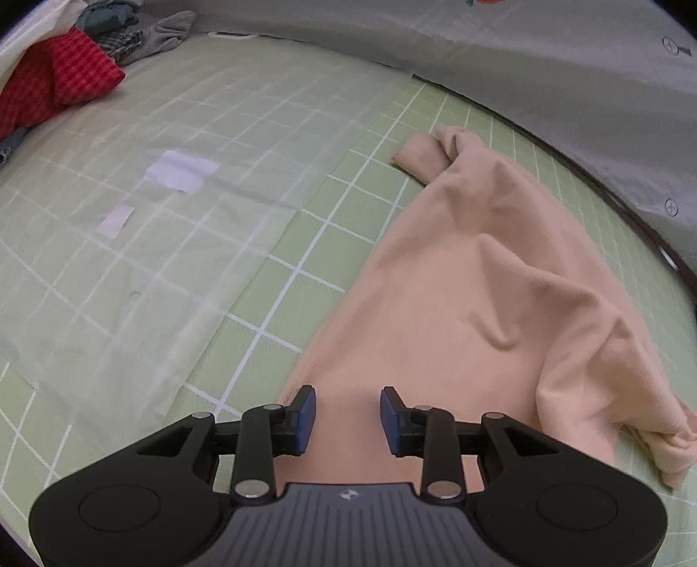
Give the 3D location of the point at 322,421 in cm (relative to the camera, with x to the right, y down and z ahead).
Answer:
(-1.2, 5.2, 15.3)

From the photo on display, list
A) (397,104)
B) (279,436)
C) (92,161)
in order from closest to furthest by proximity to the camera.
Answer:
(279,436)
(92,161)
(397,104)

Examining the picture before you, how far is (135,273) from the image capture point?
179 millimetres

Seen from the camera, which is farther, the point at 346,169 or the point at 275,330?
the point at 346,169

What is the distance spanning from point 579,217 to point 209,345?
446 mm

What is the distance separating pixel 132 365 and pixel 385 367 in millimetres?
145

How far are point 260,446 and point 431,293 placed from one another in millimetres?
148

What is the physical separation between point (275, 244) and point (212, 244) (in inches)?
1.70

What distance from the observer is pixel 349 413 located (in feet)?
0.513

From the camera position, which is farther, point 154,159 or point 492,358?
point 154,159

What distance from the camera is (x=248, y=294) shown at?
191 mm

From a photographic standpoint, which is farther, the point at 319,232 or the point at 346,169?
the point at 346,169

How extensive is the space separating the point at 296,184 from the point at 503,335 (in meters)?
0.187

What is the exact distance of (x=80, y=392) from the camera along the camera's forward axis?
0.140m

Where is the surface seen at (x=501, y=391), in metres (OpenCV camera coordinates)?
(0.093, 0.045, 0.176)

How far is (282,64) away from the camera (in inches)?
13.35

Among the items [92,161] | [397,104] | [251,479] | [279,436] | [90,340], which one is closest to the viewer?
[251,479]

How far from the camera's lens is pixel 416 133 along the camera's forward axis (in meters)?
0.300

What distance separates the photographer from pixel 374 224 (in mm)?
238

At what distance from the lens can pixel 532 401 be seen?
17.2cm

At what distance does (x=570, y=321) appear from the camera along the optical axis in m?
0.165

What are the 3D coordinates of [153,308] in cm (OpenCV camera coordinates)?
(-11.9, -0.5, 17.3)

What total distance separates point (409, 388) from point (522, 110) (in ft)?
1.523
